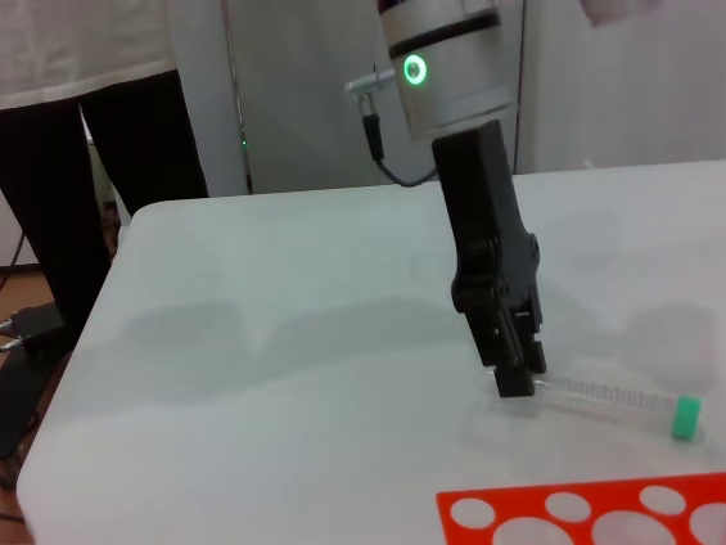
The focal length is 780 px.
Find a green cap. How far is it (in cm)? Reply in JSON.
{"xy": [685, 420], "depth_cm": 44.2}
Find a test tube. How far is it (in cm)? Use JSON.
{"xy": [617, 404], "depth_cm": 46.6}
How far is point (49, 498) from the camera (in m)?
0.41
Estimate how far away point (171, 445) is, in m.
0.45
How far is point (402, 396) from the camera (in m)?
0.48
